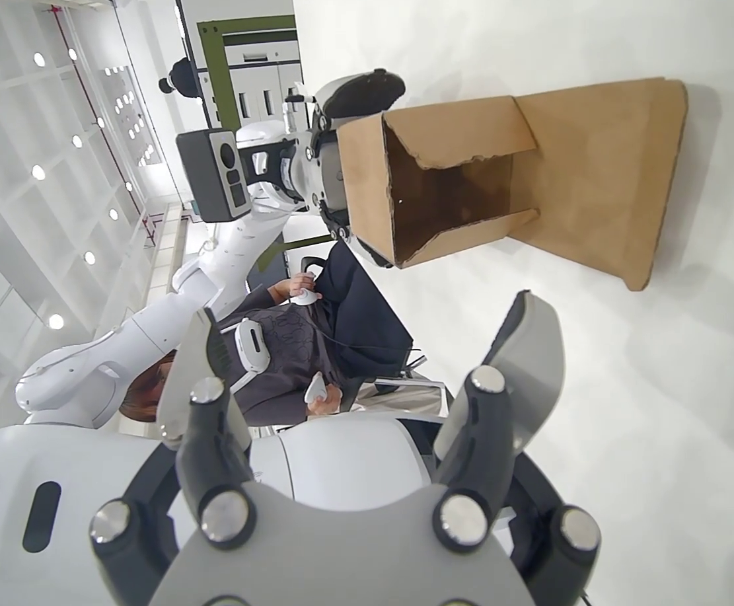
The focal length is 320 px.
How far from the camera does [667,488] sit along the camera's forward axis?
0.146 metres

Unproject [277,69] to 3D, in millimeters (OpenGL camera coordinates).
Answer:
(-438, 1127, -1442)

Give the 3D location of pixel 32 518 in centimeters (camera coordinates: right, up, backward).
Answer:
(-33.5, -21.7, -27.2)

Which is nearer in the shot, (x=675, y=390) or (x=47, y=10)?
(x=675, y=390)

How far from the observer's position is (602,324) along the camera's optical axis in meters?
0.160

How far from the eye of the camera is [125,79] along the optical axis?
5.539 m

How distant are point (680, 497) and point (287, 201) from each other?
38.1 centimetres

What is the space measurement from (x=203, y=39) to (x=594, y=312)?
0.994 m

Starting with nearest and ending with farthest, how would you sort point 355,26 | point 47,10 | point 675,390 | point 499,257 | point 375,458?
point 675,390 → point 499,257 → point 355,26 → point 375,458 → point 47,10

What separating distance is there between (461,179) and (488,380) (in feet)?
0.507

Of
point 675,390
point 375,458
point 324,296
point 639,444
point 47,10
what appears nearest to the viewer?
point 675,390

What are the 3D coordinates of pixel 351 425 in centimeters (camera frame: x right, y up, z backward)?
(-2.8, -18.7, -48.1)

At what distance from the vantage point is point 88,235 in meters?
5.395

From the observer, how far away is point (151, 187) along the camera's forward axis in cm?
646.0

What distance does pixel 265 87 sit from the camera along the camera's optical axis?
1500 mm

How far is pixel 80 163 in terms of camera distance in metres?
5.435

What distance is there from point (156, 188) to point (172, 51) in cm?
265.8

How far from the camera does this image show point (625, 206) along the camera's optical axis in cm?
12.6

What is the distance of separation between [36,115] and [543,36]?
7687 millimetres

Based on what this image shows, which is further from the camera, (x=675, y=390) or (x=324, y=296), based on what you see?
(x=324, y=296)

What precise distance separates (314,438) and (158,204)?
794.3cm

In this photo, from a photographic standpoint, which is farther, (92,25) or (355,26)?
(92,25)

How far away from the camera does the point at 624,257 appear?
13.3cm
